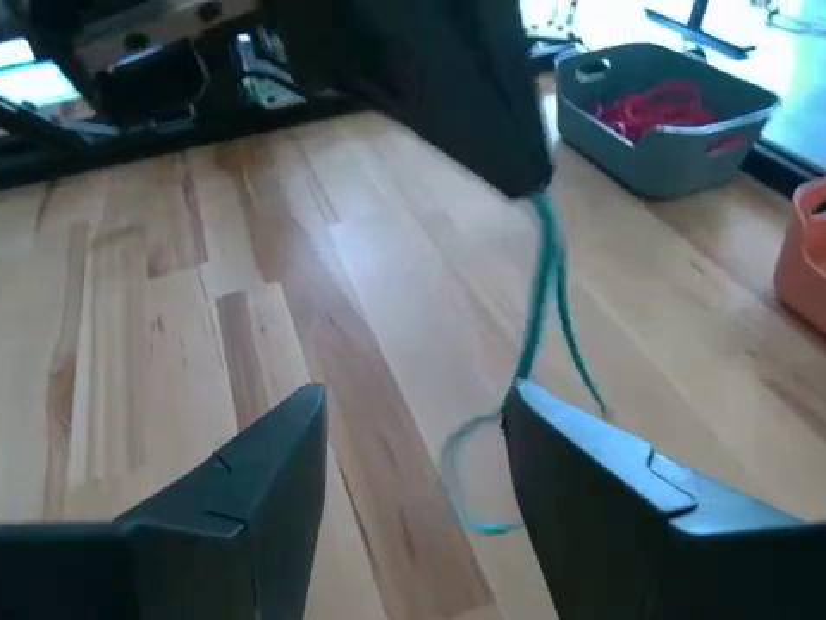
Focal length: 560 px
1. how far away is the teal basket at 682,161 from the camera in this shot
0.379 m
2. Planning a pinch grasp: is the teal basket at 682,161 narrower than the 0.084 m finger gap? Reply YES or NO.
NO
